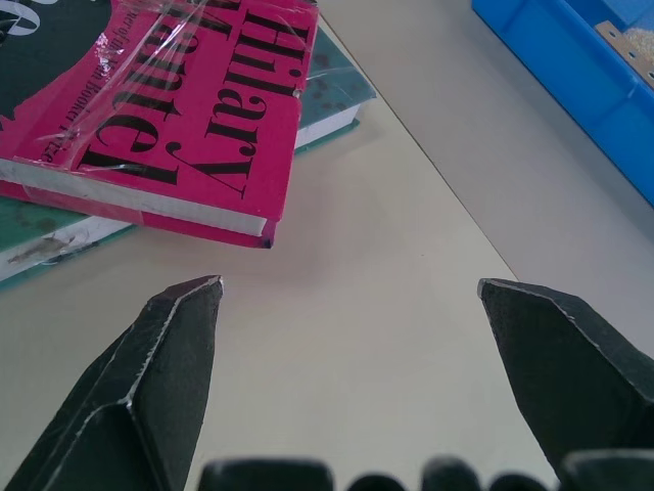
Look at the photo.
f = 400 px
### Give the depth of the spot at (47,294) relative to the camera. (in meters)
It's roughly 0.18 m from the lens.

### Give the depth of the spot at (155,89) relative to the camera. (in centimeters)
The depth is 18 cm.

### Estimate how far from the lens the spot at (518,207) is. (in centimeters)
Somewhere near 29 cm.

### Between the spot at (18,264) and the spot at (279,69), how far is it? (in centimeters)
~15 cm

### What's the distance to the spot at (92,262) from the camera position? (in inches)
About 8 in.

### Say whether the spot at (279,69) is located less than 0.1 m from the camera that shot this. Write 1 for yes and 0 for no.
0

